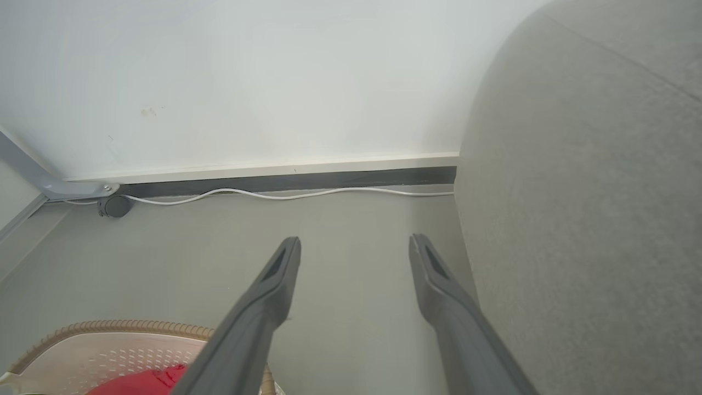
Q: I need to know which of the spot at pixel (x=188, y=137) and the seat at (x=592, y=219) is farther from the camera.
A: the spot at pixel (x=188, y=137)
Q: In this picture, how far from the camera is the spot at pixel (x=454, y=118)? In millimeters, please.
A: 484 mm
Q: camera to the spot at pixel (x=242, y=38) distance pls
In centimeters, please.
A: 40.9 cm
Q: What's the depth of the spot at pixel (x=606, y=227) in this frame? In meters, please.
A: 0.122 m
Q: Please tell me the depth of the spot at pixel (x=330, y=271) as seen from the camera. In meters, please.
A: 0.469 m
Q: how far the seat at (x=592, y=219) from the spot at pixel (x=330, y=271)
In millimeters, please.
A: 383 mm
